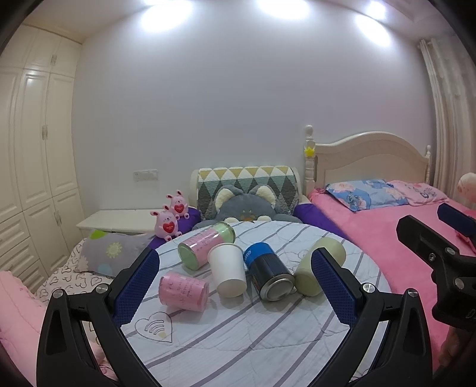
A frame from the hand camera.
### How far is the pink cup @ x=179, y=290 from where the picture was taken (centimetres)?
24.0 cm.

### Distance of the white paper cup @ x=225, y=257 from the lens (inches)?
12.5 in.

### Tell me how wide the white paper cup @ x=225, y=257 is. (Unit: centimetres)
5.7 cm.

